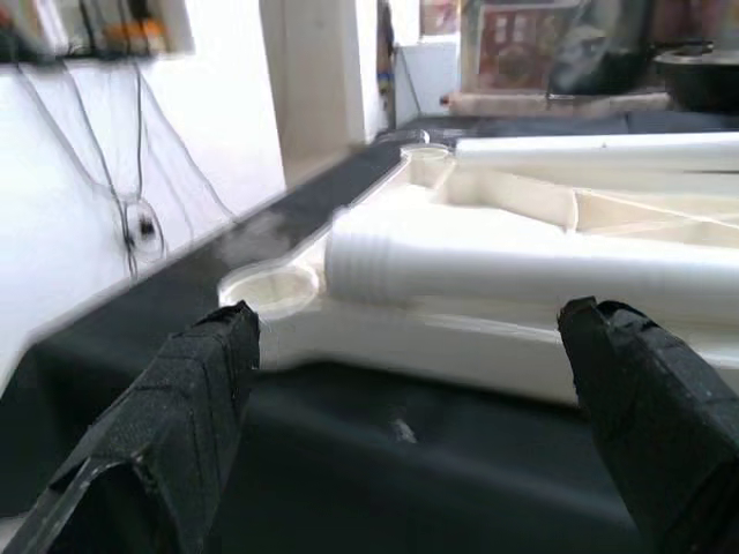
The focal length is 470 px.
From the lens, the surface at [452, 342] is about 0.196 meters away.
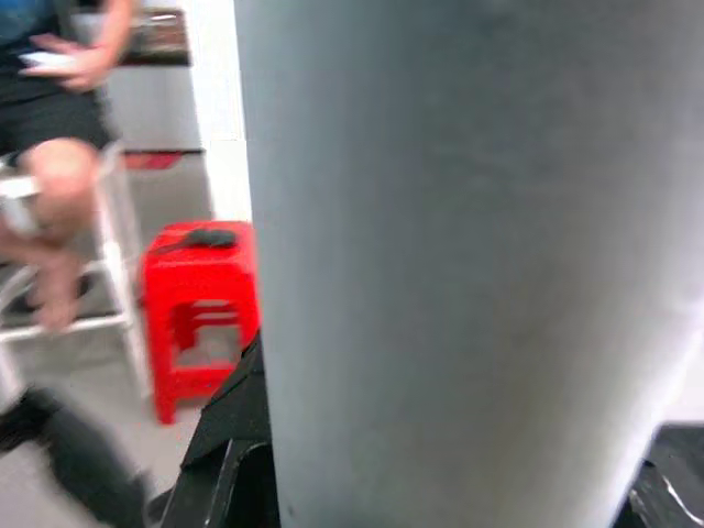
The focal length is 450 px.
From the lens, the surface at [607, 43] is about 0.034 meters away.
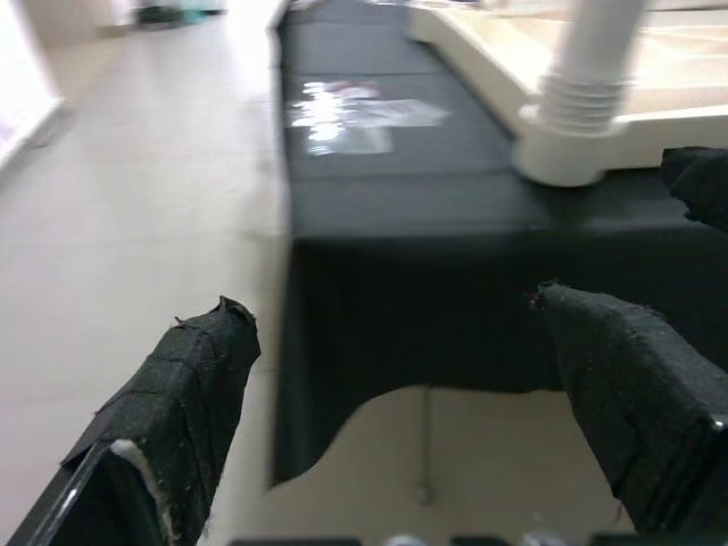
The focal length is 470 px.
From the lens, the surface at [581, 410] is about 0.086 meters away.
